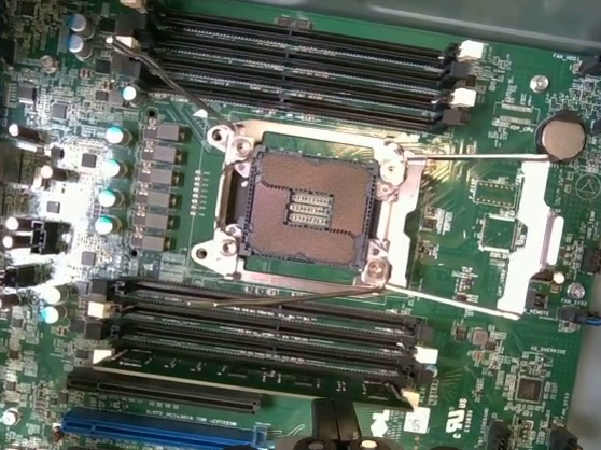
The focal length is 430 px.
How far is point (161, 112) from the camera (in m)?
0.20
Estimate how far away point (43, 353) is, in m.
0.21
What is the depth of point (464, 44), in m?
0.18
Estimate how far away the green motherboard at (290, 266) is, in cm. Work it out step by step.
Physical size ≈ 25.6 cm
Endpoints: (67, 246), (591, 294)
Size in pixels = √((591 - 67)² + (294 - 246)²) = 526 px
Distance from the camera = focal length × physical size / size in pixels = 430 × 25.6 / 526 = 20.9 cm
